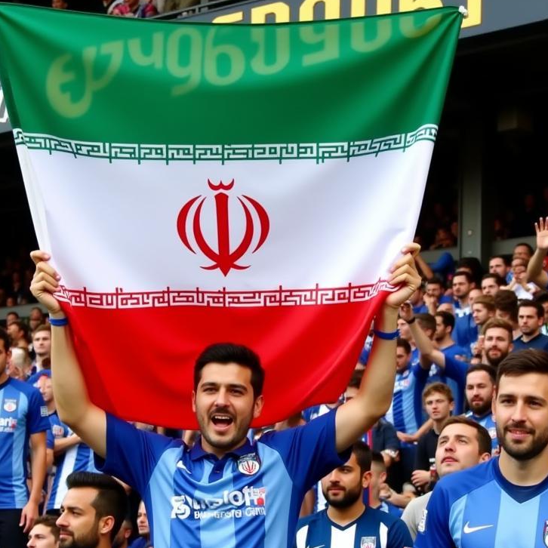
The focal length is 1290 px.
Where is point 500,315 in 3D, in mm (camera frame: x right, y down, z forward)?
(1902, 346, 10786)

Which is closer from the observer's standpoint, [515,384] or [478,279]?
[515,384]

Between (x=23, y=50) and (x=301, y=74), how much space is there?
113cm

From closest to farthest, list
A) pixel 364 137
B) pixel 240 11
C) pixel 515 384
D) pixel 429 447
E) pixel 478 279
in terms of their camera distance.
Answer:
pixel 515 384 < pixel 364 137 < pixel 429 447 < pixel 478 279 < pixel 240 11

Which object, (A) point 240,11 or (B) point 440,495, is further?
(A) point 240,11

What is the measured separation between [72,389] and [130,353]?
1.45ft

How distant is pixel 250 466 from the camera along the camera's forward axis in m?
4.61

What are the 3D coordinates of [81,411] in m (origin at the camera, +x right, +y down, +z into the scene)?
(-0.70, 0.50, 4.72)

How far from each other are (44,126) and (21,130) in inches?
3.7

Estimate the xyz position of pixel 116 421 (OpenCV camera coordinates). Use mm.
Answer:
(-581, 545, 4766)

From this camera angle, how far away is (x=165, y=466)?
4690mm

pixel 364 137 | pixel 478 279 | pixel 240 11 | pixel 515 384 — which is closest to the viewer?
pixel 515 384

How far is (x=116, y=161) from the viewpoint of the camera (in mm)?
5268

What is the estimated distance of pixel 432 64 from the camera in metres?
5.24

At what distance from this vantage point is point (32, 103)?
5.23 meters

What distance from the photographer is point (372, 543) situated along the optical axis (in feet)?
21.0

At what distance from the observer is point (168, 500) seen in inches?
182

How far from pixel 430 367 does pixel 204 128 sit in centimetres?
594

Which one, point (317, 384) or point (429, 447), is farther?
point (429, 447)

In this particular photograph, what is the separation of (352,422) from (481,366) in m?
4.12

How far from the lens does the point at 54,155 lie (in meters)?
5.20

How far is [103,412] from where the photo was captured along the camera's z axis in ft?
15.8

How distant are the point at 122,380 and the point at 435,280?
9.13m
